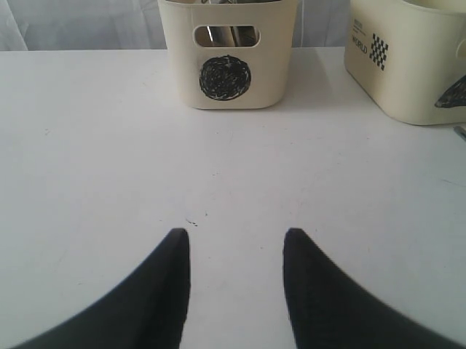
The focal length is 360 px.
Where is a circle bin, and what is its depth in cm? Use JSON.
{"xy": [217, 78], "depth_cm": 45.9}
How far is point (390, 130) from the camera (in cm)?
45.3
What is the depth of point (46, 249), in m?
0.311
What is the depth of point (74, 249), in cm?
31.0
